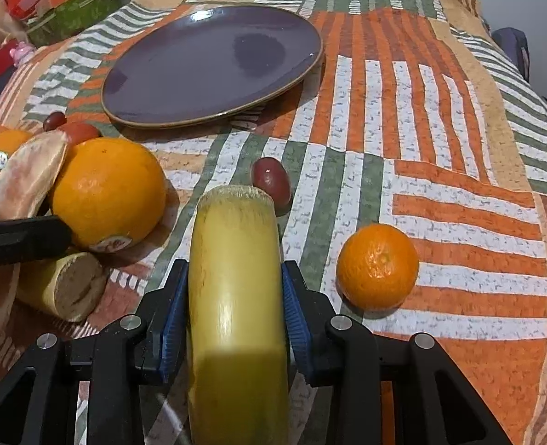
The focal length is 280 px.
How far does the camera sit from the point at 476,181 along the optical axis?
147 millimetres

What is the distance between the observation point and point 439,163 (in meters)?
0.154

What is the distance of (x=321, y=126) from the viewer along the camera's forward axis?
176mm

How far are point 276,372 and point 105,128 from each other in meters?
0.210

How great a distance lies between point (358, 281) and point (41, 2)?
1.703 m

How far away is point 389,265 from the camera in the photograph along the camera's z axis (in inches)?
4.18

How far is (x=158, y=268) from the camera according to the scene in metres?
0.125

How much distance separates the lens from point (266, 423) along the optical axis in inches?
3.07

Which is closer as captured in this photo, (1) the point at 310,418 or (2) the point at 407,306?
(1) the point at 310,418

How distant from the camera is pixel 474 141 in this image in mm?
163

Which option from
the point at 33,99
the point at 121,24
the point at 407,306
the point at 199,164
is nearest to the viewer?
the point at 407,306

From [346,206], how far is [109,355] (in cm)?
12.6

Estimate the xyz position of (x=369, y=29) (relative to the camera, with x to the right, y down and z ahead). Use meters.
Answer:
(0.116, -0.209, 0.251)

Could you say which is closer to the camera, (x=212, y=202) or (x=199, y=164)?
(x=212, y=202)

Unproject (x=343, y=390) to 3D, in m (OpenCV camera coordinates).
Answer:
(0.018, 0.040, 0.058)

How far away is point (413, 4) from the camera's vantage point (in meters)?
0.275

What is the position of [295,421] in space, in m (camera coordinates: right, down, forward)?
(0.012, 0.083, 0.098)

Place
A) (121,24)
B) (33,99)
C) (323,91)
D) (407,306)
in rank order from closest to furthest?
(407,306), (323,91), (33,99), (121,24)

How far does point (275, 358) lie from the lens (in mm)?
90

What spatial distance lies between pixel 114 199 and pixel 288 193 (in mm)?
83

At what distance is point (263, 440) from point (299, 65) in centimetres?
21.5

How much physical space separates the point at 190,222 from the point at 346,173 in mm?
89

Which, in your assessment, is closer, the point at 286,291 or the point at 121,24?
the point at 286,291
